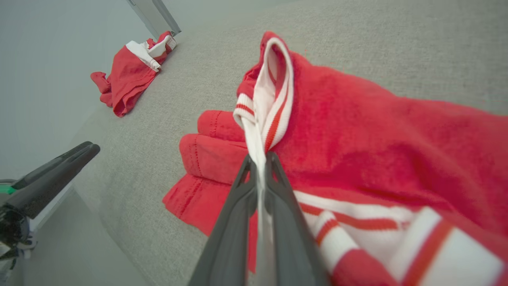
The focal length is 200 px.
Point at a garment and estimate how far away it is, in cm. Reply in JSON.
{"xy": [140, 58], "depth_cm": 36.6}
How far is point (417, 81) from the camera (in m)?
0.151
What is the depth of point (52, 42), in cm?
69.8
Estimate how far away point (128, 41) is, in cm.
89.8
